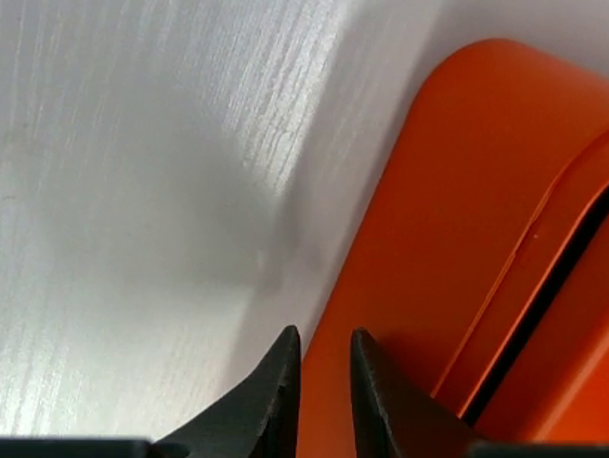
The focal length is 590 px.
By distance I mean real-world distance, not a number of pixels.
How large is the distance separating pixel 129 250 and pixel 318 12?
0.223 feet

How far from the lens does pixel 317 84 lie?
13.4 centimetres

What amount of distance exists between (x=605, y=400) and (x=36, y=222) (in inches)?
4.94

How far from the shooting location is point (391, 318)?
14.0cm

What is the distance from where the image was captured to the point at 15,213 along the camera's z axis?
12.6 cm

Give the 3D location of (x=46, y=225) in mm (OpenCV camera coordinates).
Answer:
(-56, -1, 129)

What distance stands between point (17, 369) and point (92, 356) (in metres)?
0.02

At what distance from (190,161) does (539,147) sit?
74mm

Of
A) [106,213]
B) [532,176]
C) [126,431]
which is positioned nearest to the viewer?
[532,176]

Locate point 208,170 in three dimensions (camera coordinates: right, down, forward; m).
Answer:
(-0.022, -0.013, 0.136)

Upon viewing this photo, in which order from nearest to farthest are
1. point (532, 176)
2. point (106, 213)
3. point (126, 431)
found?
point (532, 176)
point (106, 213)
point (126, 431)

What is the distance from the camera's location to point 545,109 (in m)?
0.12

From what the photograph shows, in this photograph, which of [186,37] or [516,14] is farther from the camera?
[516,14]

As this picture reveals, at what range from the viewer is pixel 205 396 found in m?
0.17

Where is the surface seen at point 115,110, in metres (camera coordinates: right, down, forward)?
(-0.038, -0.024, 0.123)

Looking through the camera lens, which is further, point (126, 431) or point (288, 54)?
point (126, 431)

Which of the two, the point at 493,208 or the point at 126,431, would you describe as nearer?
the point at 493,208

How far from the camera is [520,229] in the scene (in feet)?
0.37

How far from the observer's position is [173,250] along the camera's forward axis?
0.14 m

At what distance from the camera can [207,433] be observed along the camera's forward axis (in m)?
0.08

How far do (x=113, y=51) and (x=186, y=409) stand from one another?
10.1 cm

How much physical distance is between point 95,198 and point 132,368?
50 mm

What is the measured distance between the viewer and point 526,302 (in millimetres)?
111
